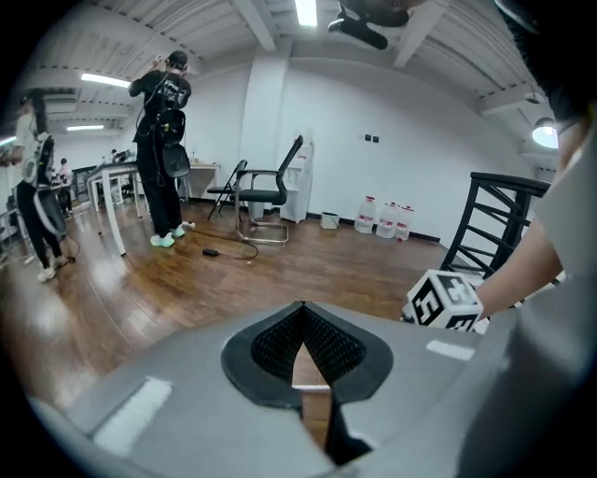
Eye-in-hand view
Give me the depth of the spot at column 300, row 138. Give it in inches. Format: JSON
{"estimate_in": 37.8}
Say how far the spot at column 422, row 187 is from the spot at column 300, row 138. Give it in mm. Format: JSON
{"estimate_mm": 1957}
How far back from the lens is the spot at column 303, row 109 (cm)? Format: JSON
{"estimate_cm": 156.1}
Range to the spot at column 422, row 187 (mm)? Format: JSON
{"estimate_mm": 1657}
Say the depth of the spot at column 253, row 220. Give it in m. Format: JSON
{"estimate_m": 1.682}
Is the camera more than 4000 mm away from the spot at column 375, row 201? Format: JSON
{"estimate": false}
